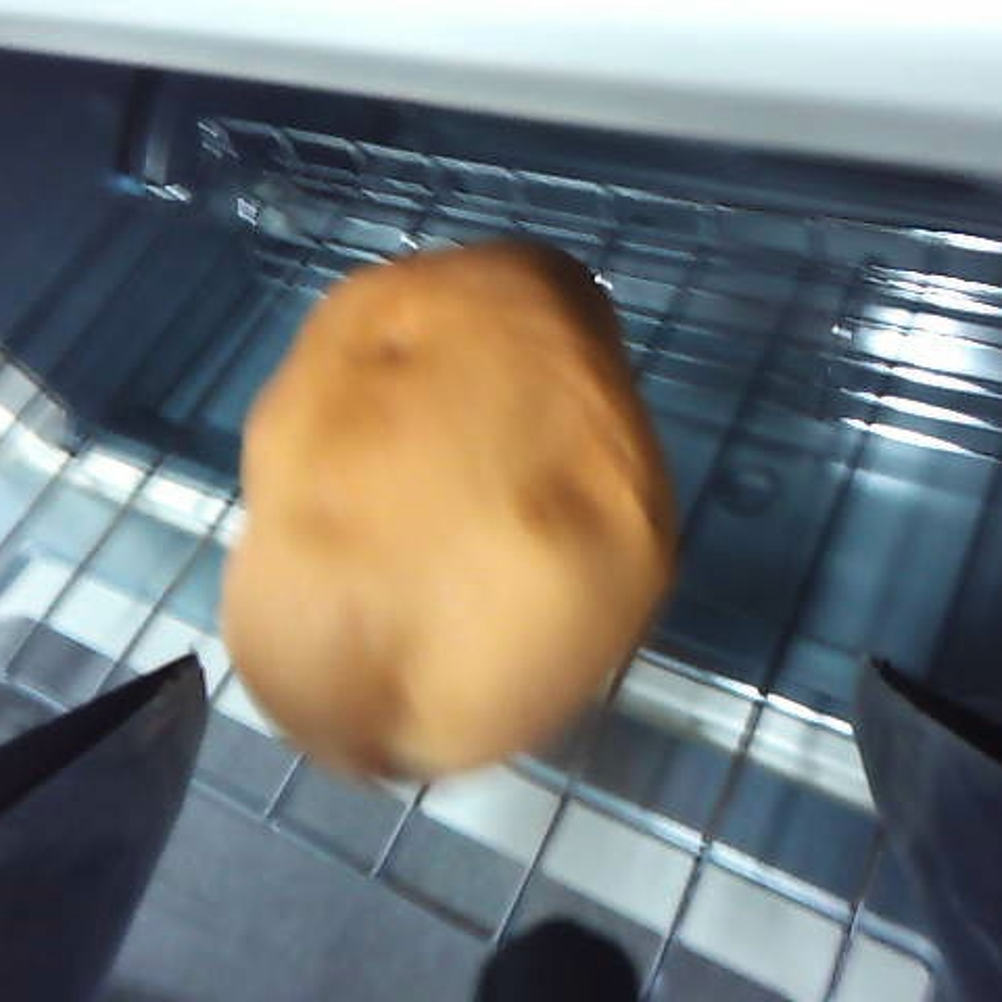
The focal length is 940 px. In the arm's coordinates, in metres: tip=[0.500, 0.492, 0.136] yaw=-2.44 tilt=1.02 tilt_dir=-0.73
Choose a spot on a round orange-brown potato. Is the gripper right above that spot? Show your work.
Round orange-brown potato: at (449, 525)
Where the gripper would land: (545, 679)
Offset right in the image ≈ -0.009 m
Offset up in the image ≈ 0.013 m
Image right, in the arm's axes = (cos(yaw), sin(yaw)) = (cos(-2.44), sin(-2.44)) = (-0.764, -0.645)
Image up, in the arm's axes = (-sin(yaw), cos(yaw)) = (0.645, -0.764)
Move = offset right · image right + offset up · image up = -0.009 · (-0.764, -0.645) + 0.013 · (0.645, -0.764) = (0.015, -0.004) m
Goal = tip + move = (0.500, 0.492) + (0.015, -0.004) = (0.515, 0.488) m
Distance to move = √(0.015² + (-0.004)²) = 0.016 m
Lined up (within 0.02 m)? 0.016 < 0.02, so yes
